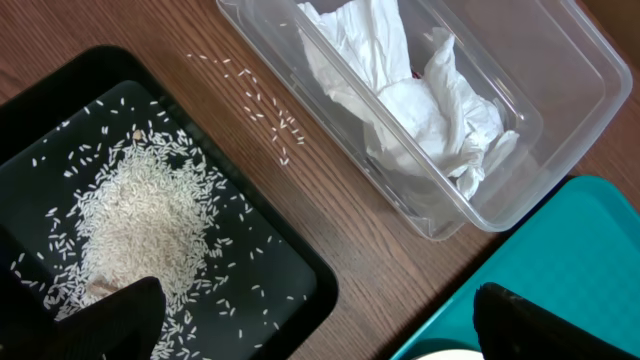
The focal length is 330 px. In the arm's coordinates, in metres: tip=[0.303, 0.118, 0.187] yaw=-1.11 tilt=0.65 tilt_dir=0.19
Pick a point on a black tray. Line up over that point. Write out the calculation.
Black tray: at (60, 100)
Where the gripper would land: (275, 256)
Offset right in the picture ≈ -0.181 m
Offset up in the picture ≈ 0.127 m
Picture right, in the arm's axes = (cos(yaw), sin(yaw)) = (cos(-1.11), sin(-1.11)) = (0.445, -0.896)
Picture up, in the arm's axes = (-sin(yaw), cos(yaw)) = (0.896, 0.445)
Move = offset right × picture right + offset up × picture up = -0.181 × (0.445, -0.896) + 0.127 × (0.896, 0.445) = (0.033, 0.219) m
New position = tip + move = (0.303, 0.118) + (0.033, 0.219) = (0.336, 0.337) m
Distance to move = √(0.033² + 0.219²) = 0.221 m
Lined up already (within 0.02 m)? 0.221 ≥ 0.02, so no
